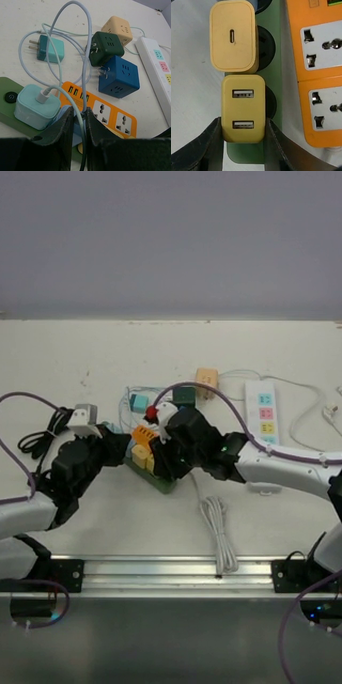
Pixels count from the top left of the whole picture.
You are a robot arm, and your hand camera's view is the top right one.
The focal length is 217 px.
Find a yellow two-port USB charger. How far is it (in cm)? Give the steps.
Pixel: (242, 107)
Endpoints: (243, 75), (243, 143)
Apparent size = 143 − 75 = 68 px
Physical size ≈ 4.1 cm
Depth = focal length × physical size / apparent size = 217 × 4.1 / 68 = 13.1 cm
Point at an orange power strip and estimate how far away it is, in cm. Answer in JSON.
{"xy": [329, 55], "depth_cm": 16.6}
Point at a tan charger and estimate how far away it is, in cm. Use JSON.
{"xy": [233, 36], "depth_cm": 12.9}
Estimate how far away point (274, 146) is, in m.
0.10
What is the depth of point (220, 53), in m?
0.13
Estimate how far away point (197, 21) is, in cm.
22.3
